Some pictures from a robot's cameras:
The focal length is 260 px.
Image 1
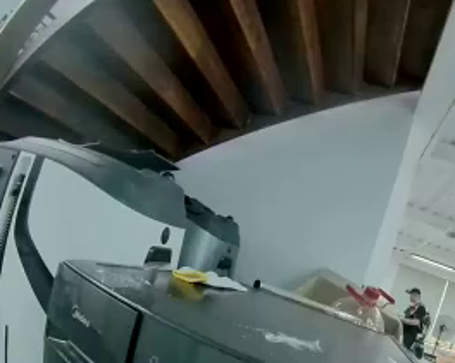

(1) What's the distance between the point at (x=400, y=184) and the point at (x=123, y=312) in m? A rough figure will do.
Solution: 1.8
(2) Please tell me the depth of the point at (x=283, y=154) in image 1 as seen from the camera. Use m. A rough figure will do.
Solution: 1.7
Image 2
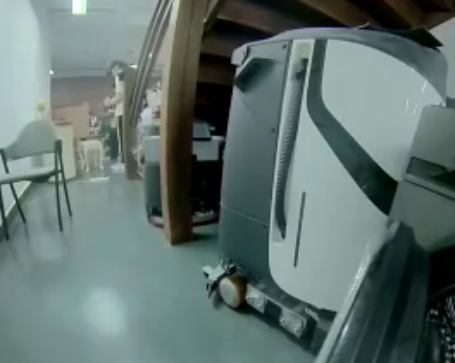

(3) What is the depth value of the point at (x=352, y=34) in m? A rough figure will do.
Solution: 0.6
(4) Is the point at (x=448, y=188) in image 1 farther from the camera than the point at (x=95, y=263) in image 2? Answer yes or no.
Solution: yes
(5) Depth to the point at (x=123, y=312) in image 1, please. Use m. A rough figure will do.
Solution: 0.3
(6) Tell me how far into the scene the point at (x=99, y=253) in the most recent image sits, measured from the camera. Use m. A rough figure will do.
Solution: 1.6
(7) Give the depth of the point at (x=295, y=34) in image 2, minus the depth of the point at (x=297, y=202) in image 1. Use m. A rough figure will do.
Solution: -0.8
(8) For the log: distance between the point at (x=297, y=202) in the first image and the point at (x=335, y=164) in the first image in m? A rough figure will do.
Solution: 0.3
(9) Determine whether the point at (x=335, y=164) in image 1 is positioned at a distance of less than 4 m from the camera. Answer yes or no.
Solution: yes
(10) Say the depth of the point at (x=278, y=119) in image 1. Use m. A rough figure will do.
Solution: 1.8
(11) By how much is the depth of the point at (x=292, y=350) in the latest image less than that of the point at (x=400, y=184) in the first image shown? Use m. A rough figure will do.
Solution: 0.7
